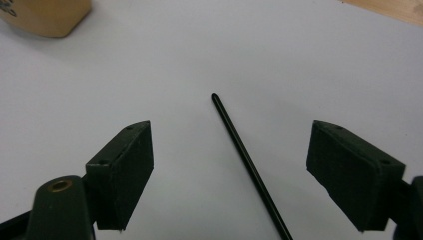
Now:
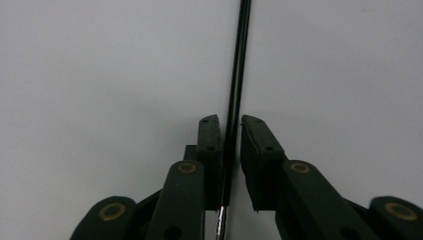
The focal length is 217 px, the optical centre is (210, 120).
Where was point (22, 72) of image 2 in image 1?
[75, 159]
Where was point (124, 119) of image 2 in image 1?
[150, 194]
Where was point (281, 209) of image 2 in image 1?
on the gripper
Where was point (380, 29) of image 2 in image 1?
[334, 121]
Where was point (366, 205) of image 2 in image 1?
out of view
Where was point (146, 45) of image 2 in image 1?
[169, 137]
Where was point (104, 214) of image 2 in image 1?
on the gripper
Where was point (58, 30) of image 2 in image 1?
[106, 128]
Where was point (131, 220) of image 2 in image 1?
on the gripper
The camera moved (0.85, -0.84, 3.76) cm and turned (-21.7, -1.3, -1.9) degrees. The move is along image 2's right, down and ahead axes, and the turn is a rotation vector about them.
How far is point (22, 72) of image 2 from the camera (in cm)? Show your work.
In image 1: (75, 159)
Lens distortion: small
Corrected for the turn = (75, 159) rotated by (21.7, 1.3, 1.9) degrees = (81, 71)
Parallax in x = 81 − 22 = 59 px
Pixels from centre = 81 − 210 = -129 px
Depth = (focal length × move right − pixels from centre × move ahead) / parallax = (217 × 0.85 − (-129) × 3.76) / 59 = (184.45 − (-485.04)) / 59 = 669.49 / 59 = 11.3 cm
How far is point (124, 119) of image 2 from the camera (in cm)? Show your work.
In image 1: (150, 194)
Lens distortion: small
Corrected for the turn = (150, 194) rotated by (21.7, 1.3, 1.9) degrees = (157, 107)
Parallax in x = 157 − 124 = 33 px
Pixels from centre = 157 − 210 = -53 px
Depth = (focal length × move right − pixels from centre × move ahead) / parallax = (217 × 0.85 − (-53) × 3.76) / 33 = (184.45 − (-199.28)) / 33 = 383.73 / 33 = 11.6 cm
